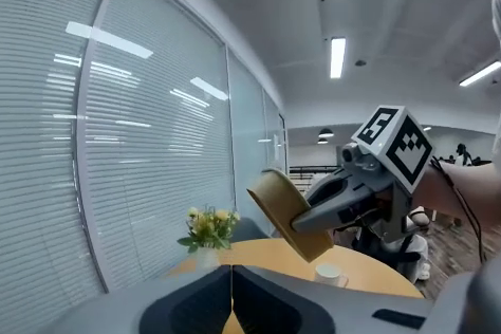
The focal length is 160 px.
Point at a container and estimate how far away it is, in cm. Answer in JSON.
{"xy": [288, 210], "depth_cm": 19.1}
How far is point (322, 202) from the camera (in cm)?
17.6
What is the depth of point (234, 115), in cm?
136.2
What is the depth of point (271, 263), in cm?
68.8
